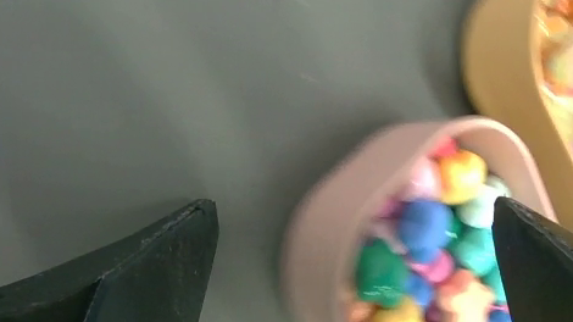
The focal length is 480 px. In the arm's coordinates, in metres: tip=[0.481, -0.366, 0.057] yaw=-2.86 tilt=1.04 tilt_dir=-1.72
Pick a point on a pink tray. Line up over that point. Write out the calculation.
Pink tray: pixel (321, 234)
Where the gripper would land: (340, 209)
Error right in the image ≈ -0.002 m
Error up in the image ≈ -0.009 m
Image right, in the arm's axes = (cos(yaw), sin(yaw)) = (cos(-2.86), sin(-2.86)) = (-0.961, -0.278)
Image up, in the arm's axes = (-sin(yaw), cos(yaw)) = (0.278, -0.961)
Move = error right × image right + error up × image up = -0.002 × (-0.961, -0.278) + (-0.009) × (0.278, -0.961) = (-0.001, 0.009) m
New position = tip + move = (0.481, -0.366) + (-0.001, 0.009) = (0.480, -0.357) m
Distance to move = √((-0.001)² + 0.009²) = 0.009 m
Lined up before moving (within 0.02 m)? 0.009 < 0.02, so yes
